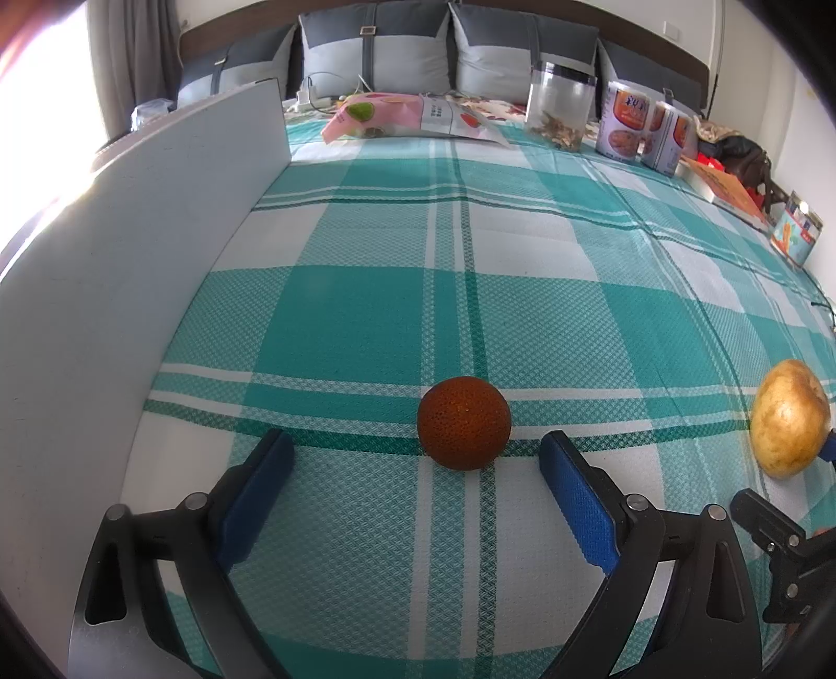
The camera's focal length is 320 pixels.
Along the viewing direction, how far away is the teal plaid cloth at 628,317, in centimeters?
about 15.2 cm
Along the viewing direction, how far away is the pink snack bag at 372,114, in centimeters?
about 29.3 cm
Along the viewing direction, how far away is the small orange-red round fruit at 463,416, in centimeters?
about 9.6 cm
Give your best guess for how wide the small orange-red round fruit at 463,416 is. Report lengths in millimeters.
about 30 mm
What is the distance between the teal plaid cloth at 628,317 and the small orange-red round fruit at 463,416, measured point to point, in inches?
about 4.9 in
